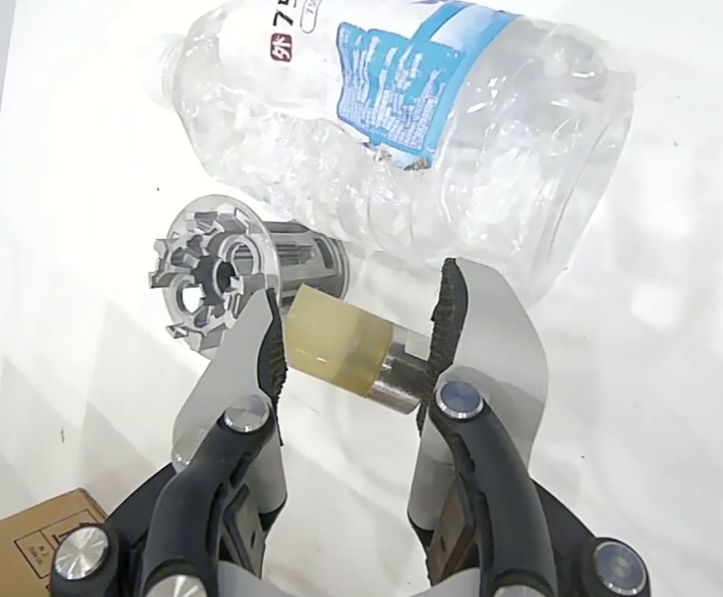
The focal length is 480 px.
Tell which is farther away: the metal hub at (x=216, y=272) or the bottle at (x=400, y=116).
the metal hub

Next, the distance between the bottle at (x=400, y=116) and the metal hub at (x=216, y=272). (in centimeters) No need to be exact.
approx. 8 centimeters

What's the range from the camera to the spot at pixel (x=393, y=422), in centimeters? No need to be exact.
approx. 19 centimeters

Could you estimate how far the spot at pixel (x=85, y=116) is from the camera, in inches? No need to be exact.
approx. 11 inches

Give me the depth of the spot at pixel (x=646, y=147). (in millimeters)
approx. 132 millimeters

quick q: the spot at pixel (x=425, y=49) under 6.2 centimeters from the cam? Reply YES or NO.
NO

